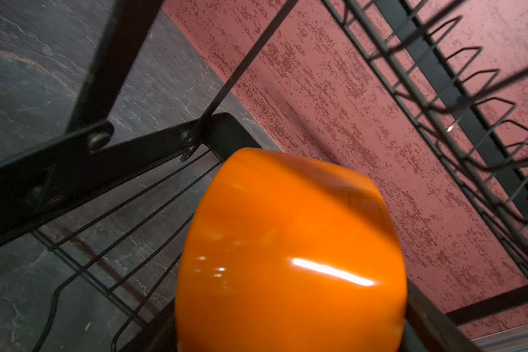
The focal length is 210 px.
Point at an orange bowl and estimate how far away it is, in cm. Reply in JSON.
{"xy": [331, 292], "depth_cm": 5.9}
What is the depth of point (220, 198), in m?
0.07
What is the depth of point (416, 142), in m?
0.40
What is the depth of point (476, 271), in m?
0.45
